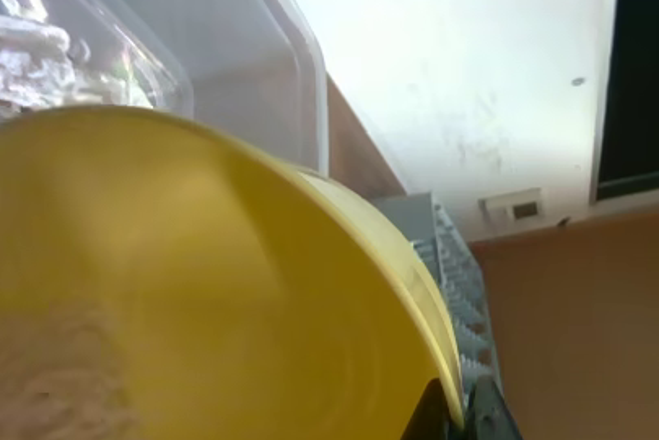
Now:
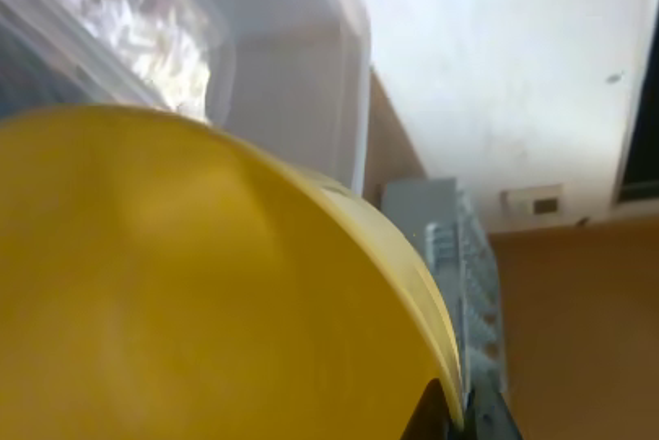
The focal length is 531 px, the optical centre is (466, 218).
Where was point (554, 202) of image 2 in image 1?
[533, 206]
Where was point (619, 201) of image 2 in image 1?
[597, 199]
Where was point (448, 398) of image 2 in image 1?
on the gripper
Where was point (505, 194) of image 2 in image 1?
[483, 203]
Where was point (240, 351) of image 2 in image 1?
[197, 410]
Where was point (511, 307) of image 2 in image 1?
[501, 313]
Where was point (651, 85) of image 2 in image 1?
[617, 84]
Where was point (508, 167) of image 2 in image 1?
[484, 175]
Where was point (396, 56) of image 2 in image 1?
[361, 76]
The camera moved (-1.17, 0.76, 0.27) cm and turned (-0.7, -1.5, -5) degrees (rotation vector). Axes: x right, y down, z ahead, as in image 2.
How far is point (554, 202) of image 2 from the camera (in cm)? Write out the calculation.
In image 1: (533, 206)
Lens distortion: small
With the camera's turn undone = (533, 206) rotated by (0.7, 1.5, 5) degrees = (548, 206)
Shift in x = 548 - 554 = -6 px, too small to triangulate
Depth by eye: about 116.5 cm
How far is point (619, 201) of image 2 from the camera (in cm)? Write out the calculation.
In image 1: (597, 199)
Lens distortion: small
With the camera's turn undone = (597, 199) rotated by (0.7, 1.5, 5) degrees = (613, 205)
Shift in x = 613 - 619 = -6 px, too small to triangulate
Depth by eye: about 117.8 cm
